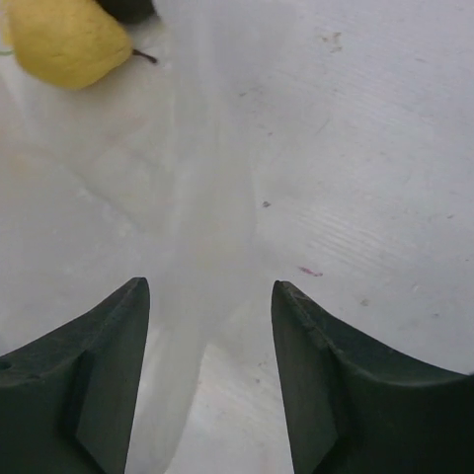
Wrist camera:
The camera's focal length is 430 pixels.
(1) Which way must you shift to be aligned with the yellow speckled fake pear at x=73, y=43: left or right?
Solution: Left.
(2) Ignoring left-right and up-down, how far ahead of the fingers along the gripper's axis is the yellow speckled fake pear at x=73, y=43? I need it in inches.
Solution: 8 inches.
